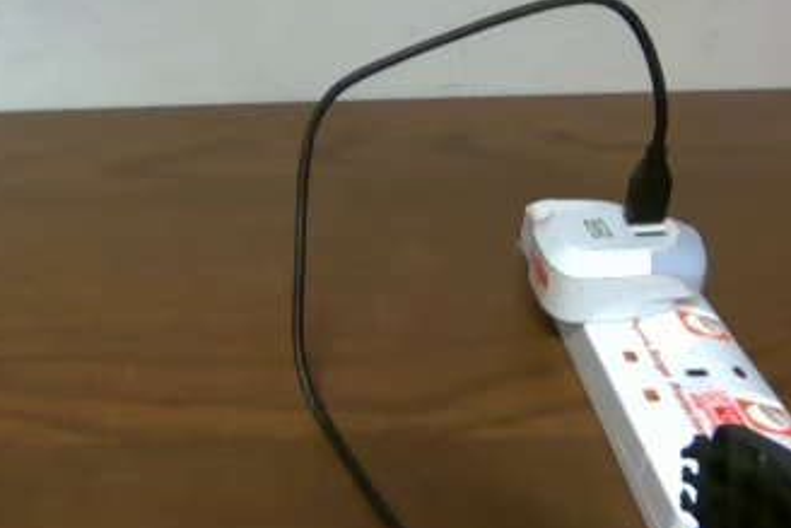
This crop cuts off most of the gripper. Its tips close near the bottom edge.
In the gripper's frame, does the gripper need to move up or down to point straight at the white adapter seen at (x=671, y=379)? down
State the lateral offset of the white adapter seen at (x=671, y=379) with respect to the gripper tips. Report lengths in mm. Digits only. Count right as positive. 146
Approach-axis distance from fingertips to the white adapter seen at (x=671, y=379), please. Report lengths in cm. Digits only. 17.5
